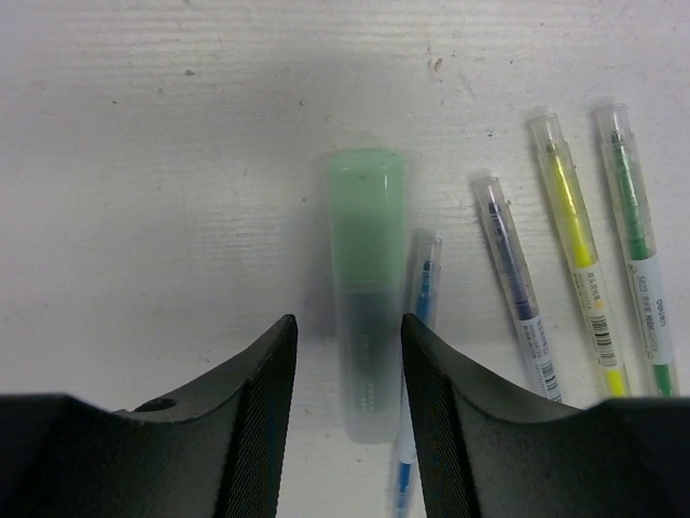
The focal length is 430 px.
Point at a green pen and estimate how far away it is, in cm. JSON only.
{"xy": [626, 186], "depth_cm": 14.1}
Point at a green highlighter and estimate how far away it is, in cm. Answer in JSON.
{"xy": [364, 177], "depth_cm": 13.1}
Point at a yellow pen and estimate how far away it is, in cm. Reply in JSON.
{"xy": [566, 200], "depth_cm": 14.2}
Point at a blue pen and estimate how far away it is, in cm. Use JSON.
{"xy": [427, 269], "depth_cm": 15.4}
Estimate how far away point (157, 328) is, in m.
0.16
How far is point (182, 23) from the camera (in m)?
0.12
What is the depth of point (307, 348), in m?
0.17
